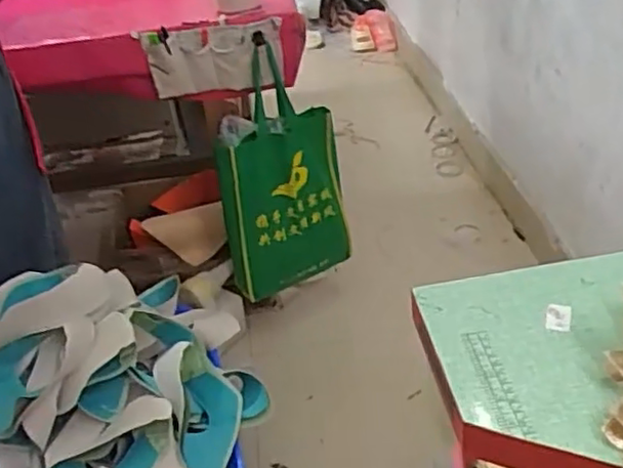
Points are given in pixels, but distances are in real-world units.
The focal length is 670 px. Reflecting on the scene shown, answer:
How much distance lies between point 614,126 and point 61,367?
1.16m

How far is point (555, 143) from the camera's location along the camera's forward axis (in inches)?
65.37

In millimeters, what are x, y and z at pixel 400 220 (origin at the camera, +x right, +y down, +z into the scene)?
(275, -41, 2085)

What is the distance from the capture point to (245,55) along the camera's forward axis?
4.506ft

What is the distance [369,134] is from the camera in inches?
104.95

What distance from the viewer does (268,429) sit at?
1472 mm

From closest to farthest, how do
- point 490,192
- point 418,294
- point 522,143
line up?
1. point 418,294
2. point 522,143
3. point 490,192

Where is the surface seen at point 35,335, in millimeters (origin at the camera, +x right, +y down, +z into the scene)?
(-462, 170, 1134)

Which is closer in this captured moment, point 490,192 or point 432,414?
point 432,414

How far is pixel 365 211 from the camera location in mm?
2194

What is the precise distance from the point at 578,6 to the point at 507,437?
4.081 ft

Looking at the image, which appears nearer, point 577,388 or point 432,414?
point 577,388

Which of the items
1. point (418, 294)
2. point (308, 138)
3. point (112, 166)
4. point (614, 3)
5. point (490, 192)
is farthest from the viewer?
point (112, 166)

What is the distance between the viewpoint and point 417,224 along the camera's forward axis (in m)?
2.05

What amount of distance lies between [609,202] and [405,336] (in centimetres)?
53.6

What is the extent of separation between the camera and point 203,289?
1.60 metres

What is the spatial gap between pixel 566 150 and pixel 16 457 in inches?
53.64

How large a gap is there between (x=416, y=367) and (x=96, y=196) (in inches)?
52.49

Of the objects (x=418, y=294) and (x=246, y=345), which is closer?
(x=418, y=294)

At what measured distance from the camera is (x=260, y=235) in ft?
4.98

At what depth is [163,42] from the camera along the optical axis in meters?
1.36

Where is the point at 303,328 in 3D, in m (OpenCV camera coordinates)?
(-0.019, 0.233, 1.663)

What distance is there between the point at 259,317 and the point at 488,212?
2.534ft
